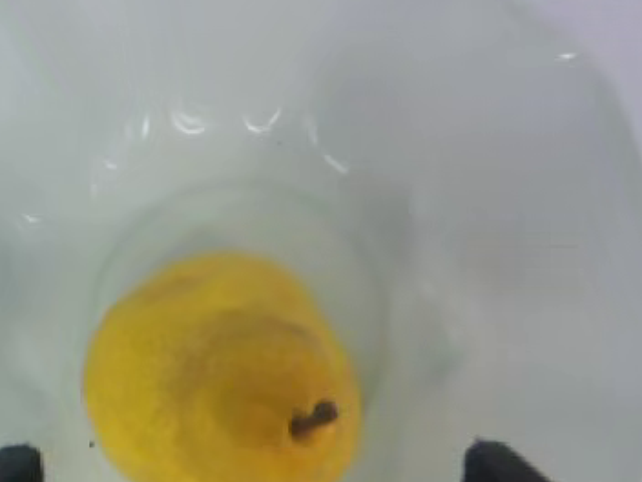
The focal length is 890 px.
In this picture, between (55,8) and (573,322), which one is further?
(573,322)

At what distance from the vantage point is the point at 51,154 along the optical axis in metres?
0.252

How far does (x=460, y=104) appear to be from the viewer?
263mm

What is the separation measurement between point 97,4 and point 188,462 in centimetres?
12.5

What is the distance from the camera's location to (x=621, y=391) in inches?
10.94

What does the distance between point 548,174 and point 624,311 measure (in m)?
0.047

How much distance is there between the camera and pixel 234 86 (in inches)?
10.41

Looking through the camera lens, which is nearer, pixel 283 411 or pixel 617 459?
pixel 283 411

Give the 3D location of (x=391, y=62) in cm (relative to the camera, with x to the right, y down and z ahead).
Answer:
(2.0, -5.1, 26.3)

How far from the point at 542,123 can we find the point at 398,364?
0.079 metres

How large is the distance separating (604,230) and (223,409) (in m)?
0.128

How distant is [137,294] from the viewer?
0.726 feet

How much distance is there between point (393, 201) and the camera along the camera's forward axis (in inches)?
10.80

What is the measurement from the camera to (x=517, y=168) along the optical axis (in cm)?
26.4

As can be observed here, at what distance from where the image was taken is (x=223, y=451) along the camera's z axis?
19.2 centimetres

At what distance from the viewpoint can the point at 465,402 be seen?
10.54 inches

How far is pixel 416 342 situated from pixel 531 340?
33mm

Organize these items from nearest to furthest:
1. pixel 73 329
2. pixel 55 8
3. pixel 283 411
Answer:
1. pixel 283 411
2. pixel 55 8
3. pixel 73 329

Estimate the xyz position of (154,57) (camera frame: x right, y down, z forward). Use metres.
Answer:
(-0.047, -0.052, 0.254)

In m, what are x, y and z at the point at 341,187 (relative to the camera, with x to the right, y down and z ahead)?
(0.006, -0.016, 0.274)

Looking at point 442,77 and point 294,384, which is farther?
point 442,77

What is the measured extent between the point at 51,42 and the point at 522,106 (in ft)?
0.429

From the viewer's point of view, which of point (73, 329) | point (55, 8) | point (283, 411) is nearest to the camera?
point (283, 411)
